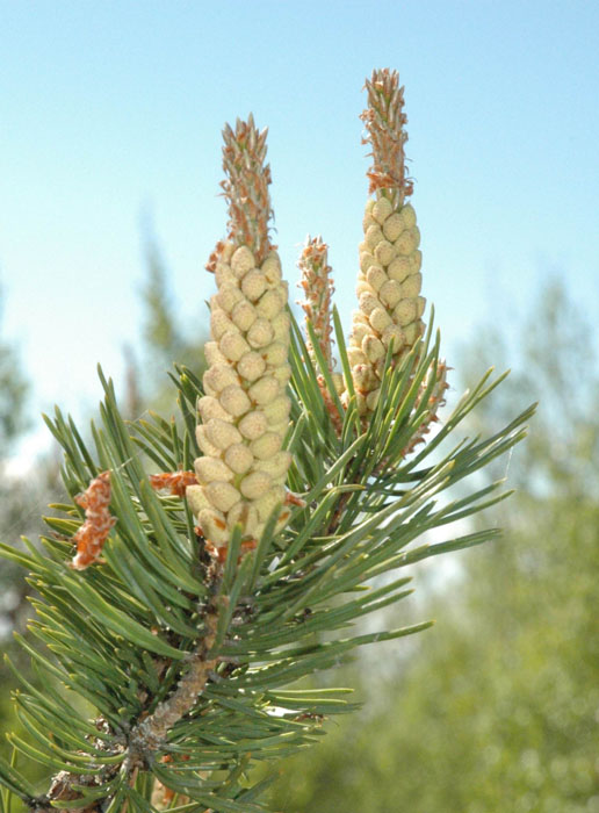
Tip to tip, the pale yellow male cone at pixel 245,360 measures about 6 centimetres.
